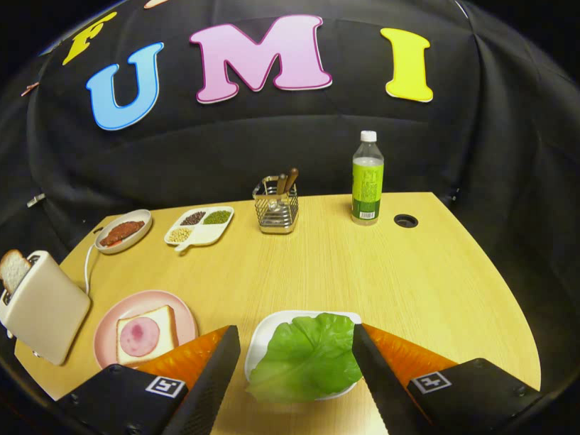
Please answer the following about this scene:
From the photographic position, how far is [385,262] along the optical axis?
380mm

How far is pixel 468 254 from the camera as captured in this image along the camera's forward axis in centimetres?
35.9

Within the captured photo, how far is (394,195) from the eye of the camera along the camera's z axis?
619 mm

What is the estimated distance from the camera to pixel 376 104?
552mm

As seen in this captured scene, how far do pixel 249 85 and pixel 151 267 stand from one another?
569mm

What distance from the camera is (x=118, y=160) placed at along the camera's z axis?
639 millimetres

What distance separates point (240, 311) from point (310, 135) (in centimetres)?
53.2

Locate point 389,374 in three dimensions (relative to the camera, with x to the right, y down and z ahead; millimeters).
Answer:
(43, 78, 72)

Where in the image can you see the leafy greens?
(307,358)

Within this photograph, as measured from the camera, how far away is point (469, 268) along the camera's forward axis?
1.070ft

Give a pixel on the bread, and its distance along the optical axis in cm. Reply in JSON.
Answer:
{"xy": [146, 336], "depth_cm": 24.3}

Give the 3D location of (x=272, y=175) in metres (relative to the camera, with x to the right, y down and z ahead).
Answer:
(-0.053, -0.144, 0.684)

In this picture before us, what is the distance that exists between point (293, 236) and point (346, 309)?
0.225m

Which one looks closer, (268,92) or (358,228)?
(358,228)

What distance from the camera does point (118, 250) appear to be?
498 millimetres

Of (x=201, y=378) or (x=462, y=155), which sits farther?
(x=462, y=155)

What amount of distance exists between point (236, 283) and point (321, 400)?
256 mm

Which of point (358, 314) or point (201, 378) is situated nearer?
point (201, 378)

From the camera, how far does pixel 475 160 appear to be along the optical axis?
0.605 meters

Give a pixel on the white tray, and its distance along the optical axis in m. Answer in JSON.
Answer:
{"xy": [263, 333], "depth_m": 0.272}
